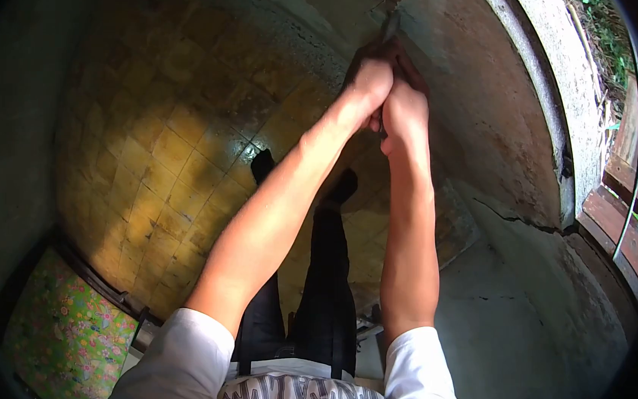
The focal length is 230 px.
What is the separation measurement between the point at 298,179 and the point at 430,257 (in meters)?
0.191

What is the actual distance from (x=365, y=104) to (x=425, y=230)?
0.158 meters

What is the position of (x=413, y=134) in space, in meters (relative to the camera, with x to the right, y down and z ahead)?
(0.099, -0.068, 0.223)

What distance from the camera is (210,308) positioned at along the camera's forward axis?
0.677 feet

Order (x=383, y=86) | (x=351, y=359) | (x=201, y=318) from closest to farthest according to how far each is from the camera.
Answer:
1. (x=201, y=318)
2. (x=383, y=86)
3. (x=351, y=359)

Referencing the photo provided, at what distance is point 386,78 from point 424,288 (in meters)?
0.259

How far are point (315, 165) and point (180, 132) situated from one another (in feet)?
3.146

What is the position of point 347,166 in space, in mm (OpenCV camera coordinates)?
(136, -158, 1101)

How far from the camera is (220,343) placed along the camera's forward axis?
7.00 inches

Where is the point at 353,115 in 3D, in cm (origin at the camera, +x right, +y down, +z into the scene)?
(3.7, -8.8, 23.2)

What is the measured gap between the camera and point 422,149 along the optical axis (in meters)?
0.229

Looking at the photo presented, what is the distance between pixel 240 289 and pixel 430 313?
25.1cm

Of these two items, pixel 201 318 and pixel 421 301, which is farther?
pixel 421 301

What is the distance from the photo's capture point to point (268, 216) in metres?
0.233

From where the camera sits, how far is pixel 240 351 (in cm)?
39.9

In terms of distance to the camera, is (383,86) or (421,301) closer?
(383,86)

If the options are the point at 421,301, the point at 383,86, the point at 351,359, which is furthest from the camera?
the point at 351,359

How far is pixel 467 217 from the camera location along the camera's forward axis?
1.229 meters

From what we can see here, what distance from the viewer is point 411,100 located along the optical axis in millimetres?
217

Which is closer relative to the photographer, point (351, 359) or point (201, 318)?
point (201, 318)

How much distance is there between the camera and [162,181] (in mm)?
1021

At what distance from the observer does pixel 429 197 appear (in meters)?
0.243

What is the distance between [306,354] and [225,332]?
33.2cm
